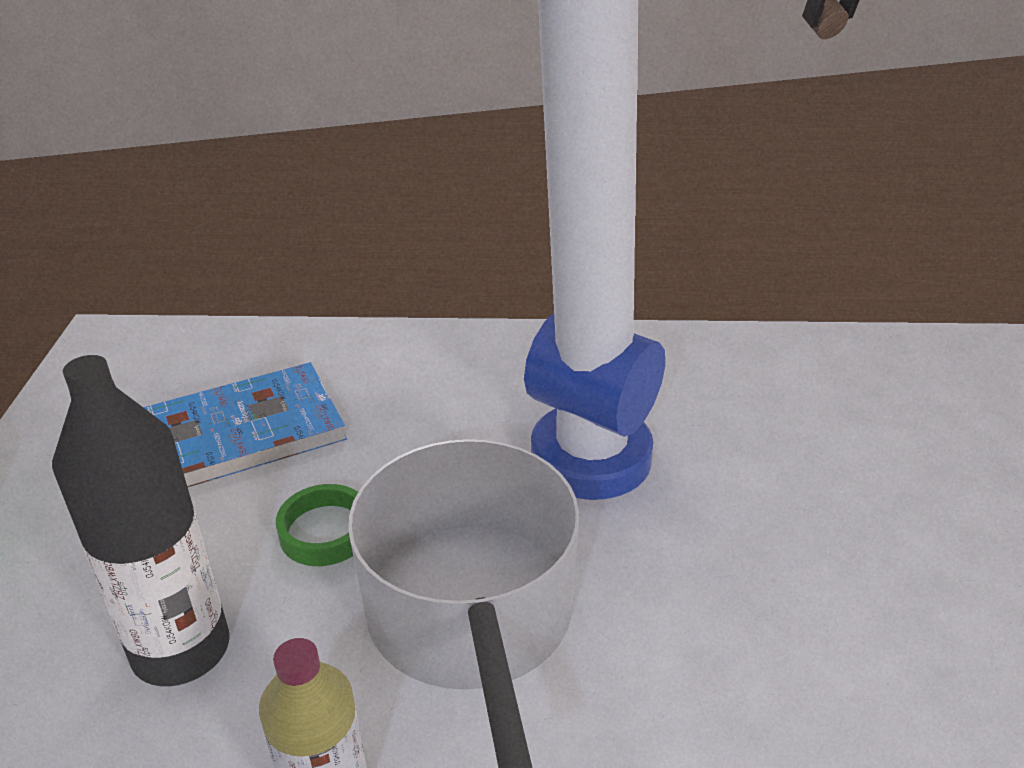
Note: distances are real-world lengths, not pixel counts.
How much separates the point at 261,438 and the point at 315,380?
0.114 metres

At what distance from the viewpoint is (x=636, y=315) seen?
267.1 cm

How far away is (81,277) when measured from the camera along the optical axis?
9.423 ft

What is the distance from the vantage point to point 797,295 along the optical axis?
2.741 metres

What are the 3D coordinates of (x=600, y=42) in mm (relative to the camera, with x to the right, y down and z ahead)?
(67, -257, 737)

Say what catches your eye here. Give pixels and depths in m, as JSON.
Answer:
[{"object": "pot", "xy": [468, 550], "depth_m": 0.968}, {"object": "book", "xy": [250, 423], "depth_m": 1.104}]

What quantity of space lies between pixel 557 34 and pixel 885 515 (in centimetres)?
59.1

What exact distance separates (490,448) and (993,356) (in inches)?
27.32

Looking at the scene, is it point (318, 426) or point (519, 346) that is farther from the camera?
point (519, 346)

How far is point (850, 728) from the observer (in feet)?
2.652

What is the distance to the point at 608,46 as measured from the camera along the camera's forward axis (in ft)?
2.427

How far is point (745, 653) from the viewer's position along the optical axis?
0.870 metres

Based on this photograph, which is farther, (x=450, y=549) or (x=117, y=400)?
(x=450, y=549)

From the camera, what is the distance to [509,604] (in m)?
0.786

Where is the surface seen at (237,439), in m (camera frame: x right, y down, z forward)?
(-0.303, 0.061, 1.082)

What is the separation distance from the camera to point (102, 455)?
707 millimetres

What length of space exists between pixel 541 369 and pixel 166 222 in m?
2.493
